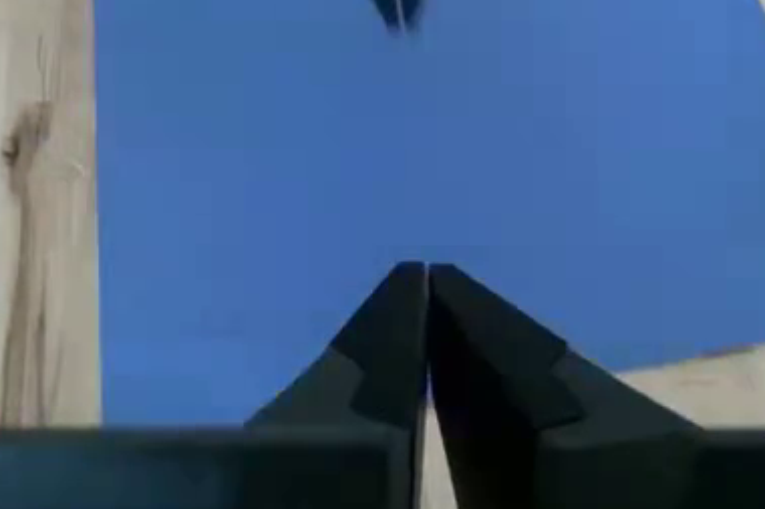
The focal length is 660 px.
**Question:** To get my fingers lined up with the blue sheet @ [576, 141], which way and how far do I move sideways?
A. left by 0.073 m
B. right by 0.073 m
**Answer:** B. right by 0.073 m

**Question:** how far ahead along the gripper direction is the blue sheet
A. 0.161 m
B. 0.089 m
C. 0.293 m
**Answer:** A. 0.161 m

